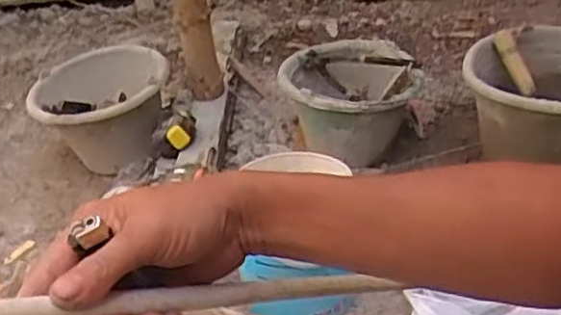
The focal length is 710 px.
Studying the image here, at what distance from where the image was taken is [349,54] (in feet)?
4.233

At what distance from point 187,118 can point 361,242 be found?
2.893 ft

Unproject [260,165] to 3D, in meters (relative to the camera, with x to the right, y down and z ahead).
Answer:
(-0.029, 0.011, 1.043)

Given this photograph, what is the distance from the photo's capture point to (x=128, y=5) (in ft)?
8.138

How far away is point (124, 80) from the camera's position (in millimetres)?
1461

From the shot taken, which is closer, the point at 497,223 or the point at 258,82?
the point at 497,223

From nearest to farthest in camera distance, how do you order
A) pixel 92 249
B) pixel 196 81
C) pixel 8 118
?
pixel 92 249 < pixel 196 81 < pixel 8 118

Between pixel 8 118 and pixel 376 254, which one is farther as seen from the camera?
pixel 8 118

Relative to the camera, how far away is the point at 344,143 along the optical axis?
3.975 feet

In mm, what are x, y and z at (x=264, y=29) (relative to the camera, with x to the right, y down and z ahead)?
(-44, -347, 1945)

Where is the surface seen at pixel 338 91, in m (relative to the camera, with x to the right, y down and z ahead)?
(0.106, -0.122, 1.303)

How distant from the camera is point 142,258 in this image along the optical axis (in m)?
0.399

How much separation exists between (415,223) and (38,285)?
0.221 meters

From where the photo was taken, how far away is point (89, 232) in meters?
0.395

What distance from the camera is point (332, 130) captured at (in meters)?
1.201

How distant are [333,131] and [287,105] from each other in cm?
29.3

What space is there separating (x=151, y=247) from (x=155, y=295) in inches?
1.69

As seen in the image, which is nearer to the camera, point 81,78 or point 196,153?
point 196,153

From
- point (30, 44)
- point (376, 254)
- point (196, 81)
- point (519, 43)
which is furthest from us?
point (30, 44)

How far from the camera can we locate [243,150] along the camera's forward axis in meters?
1.352

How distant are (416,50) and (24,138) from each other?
908mm

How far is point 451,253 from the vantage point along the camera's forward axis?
435 millimetres

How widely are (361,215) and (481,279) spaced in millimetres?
88
